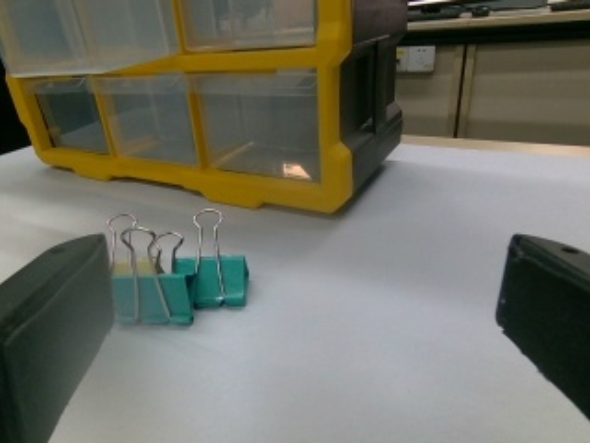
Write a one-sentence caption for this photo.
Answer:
Teal binder clips sit on a white table in front of a yellow-framed drawer unit.
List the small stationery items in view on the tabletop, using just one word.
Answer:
clips
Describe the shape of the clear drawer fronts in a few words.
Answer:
roughly rectangular
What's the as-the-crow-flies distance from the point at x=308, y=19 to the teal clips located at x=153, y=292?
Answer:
I get 18.6 centimeters.
